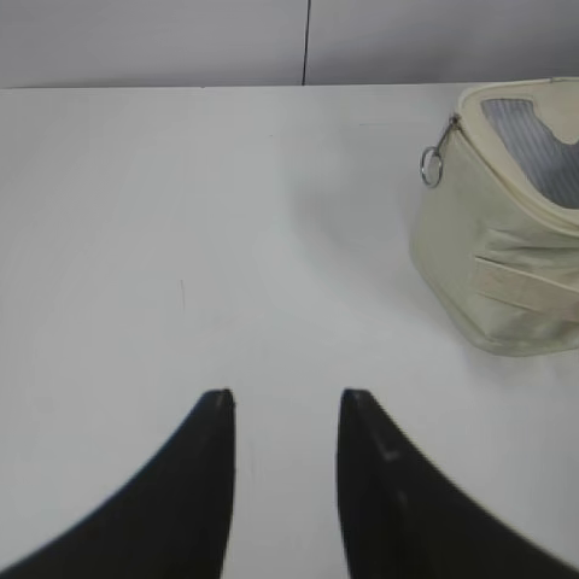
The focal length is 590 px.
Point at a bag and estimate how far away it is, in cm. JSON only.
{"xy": [513, 240], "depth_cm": 32.7}
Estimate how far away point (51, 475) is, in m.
0.322
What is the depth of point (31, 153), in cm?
51.9
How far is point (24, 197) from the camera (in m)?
0.478
